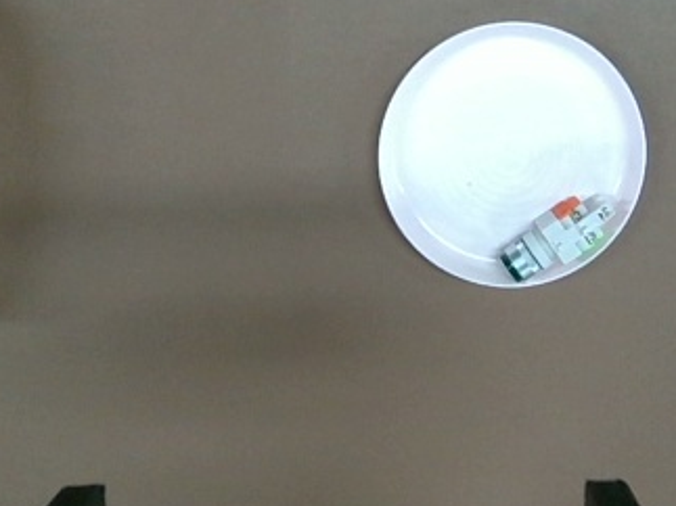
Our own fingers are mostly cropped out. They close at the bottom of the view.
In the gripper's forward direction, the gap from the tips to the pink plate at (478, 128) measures 418 millimeters.
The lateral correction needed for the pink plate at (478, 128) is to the right.
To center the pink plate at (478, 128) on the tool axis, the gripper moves 70 millimeters right and 65 millimeters up.
